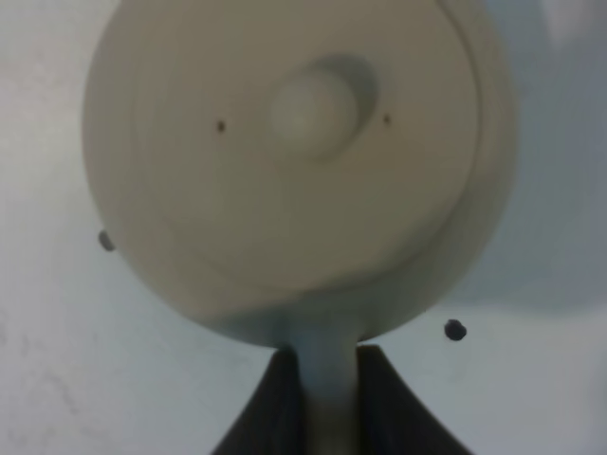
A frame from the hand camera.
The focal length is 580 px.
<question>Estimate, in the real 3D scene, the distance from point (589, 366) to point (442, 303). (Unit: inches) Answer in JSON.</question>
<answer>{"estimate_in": 2.2}</answer>
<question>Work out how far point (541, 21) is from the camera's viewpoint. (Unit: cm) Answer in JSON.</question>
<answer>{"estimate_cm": 15.8}</answer>
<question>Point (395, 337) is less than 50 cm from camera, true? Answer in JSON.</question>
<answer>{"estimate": true}</answer>
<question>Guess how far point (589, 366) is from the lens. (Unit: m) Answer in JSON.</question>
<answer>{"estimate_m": 0.192}</answer>
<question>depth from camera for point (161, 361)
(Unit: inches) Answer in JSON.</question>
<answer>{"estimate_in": 7.4}</answer>
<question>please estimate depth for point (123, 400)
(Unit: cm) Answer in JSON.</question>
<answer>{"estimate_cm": 19.1}</answer>
